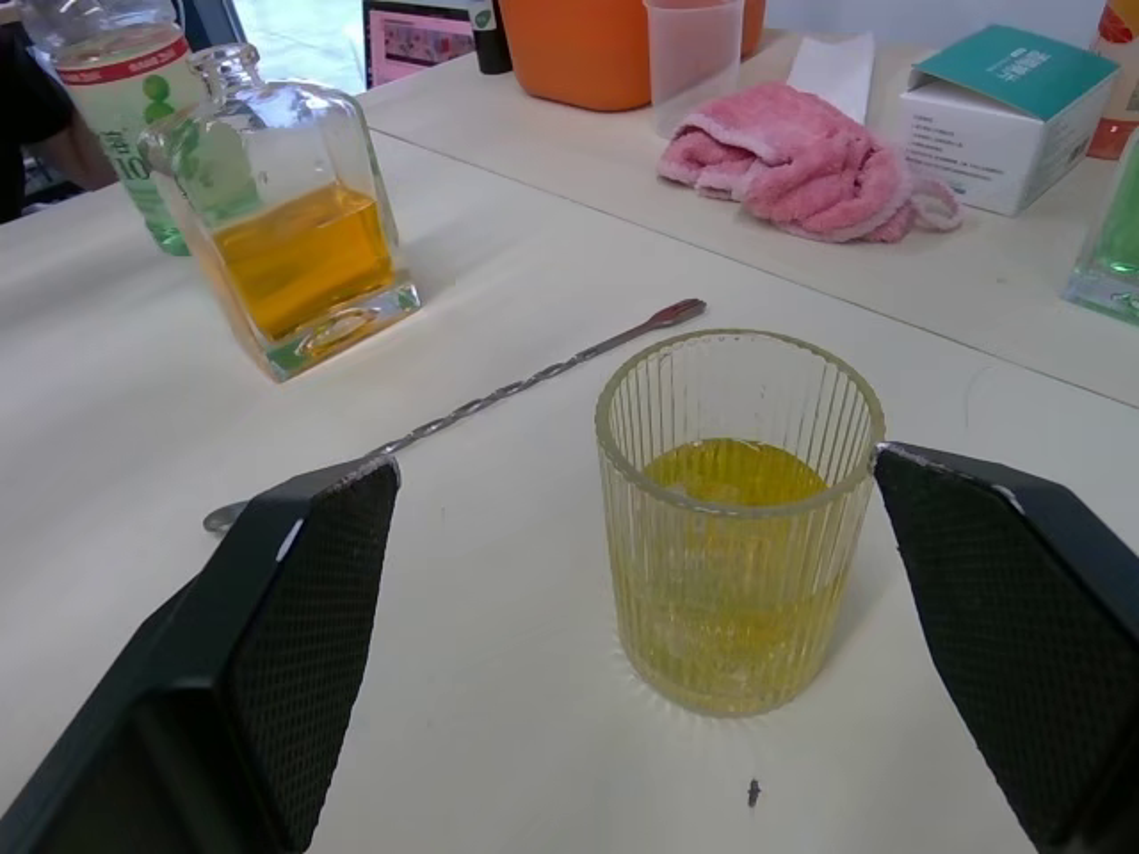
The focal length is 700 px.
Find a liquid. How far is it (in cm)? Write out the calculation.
Position in the image: (310, 257)
Opposite edges: (237, 290), (382, 230)
Span in pixels = √((382 − 237)² + (290 − 230)²) = 157 px
Physical span ≈ 7.3 cm
Distance from the camera = focal length × physical span / span in pixels = 700 × 7.3 / 157 = 32.5 cm
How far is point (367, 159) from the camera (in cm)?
32.5
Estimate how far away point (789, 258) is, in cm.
38.4
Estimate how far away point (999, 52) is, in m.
0.412
